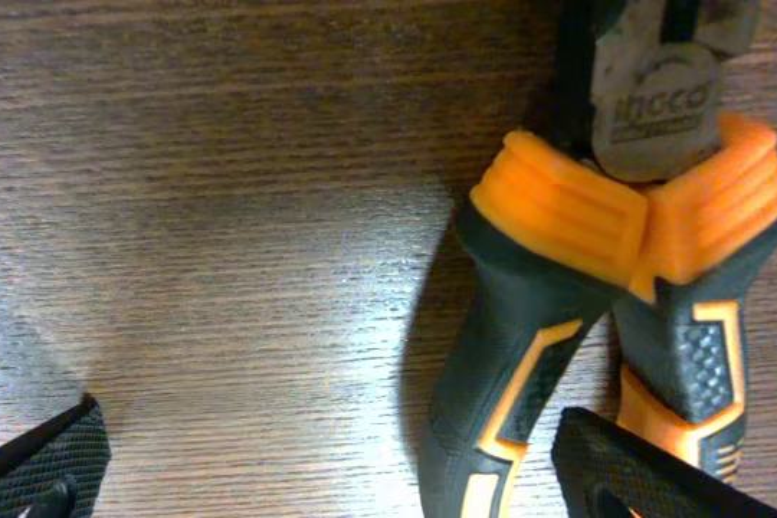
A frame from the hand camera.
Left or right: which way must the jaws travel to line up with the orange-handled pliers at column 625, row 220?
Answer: Right.
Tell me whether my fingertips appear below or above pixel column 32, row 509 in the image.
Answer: Above.
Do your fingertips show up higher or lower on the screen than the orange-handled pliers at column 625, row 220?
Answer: Lower.
